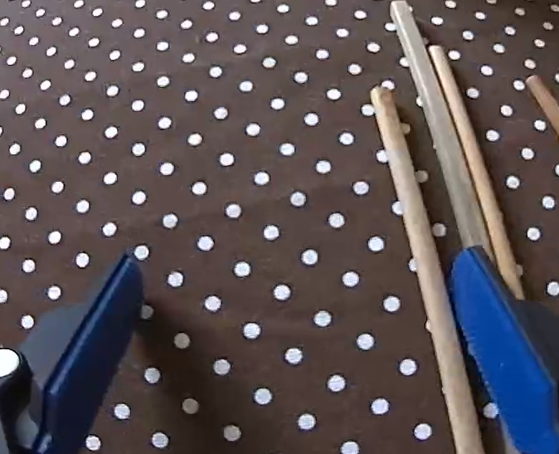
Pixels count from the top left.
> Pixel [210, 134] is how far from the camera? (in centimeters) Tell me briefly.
Pixel [210, 134] appears at a camera distance of 15 cm.
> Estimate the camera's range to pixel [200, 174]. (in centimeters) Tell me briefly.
The camera sees pixel [200, 174] at a depth of 14 cm.
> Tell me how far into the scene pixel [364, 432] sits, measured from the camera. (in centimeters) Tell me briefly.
The depth at pixel [364, 432] is 11 cm.
